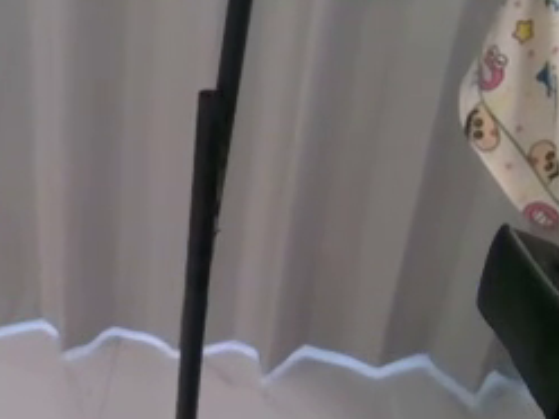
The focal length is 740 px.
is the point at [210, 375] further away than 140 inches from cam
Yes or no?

no

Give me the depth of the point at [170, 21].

I'd say 127.2 centimetres.

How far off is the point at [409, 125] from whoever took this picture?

Somewhere near 137.3 centimetres.

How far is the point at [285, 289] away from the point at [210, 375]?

23.0 centimetres or so.

